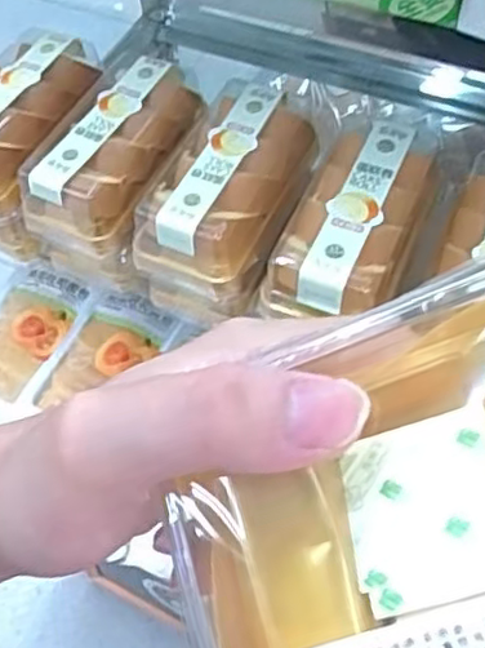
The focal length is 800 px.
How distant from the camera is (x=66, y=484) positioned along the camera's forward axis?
0.181m

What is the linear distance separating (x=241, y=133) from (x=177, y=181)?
0.234ft

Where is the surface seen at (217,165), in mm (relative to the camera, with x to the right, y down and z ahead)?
(-22, -135, 681)

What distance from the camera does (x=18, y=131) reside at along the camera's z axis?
2.406 ft

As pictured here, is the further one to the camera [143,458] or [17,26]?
[17,26]

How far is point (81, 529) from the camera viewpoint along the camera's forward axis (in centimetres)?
18.8

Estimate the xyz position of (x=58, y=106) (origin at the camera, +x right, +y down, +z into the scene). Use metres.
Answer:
(-0.179, -0.211, 0.759)

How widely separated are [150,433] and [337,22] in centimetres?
92.0

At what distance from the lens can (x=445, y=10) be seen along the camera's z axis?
1.657ft

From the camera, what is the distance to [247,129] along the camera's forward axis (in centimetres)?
70.5

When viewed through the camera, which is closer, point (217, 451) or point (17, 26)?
point (217, 451)

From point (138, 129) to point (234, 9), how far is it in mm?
349

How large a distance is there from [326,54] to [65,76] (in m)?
0.376

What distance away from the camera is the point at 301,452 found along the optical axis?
6.66 inches

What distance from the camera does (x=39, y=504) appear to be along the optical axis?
0.190 meters

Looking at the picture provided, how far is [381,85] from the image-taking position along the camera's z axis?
38.34 inches

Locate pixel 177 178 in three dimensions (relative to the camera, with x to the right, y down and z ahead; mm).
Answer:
(-58, -128, 698)

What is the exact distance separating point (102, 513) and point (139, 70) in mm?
630

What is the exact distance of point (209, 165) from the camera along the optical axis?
26.90 inches

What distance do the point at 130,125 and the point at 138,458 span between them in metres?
0.592
